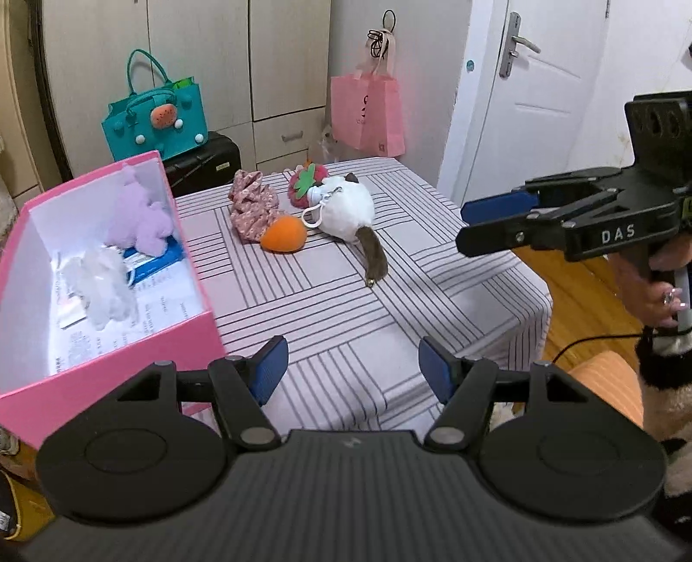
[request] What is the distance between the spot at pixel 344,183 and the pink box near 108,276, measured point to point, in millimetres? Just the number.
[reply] 278
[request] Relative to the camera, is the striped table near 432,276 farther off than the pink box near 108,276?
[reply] yes
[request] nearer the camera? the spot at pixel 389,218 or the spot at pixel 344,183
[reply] spot at pixel 344,183
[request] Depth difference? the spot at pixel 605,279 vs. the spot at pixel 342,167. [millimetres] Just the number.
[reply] 798
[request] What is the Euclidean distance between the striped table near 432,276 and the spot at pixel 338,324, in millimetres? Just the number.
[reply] 129
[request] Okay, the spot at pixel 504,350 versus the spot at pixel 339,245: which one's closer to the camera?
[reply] spot at pixel 504,350
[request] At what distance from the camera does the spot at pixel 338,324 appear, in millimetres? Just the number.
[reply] 306
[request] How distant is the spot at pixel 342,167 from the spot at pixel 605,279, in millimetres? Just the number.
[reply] 1627
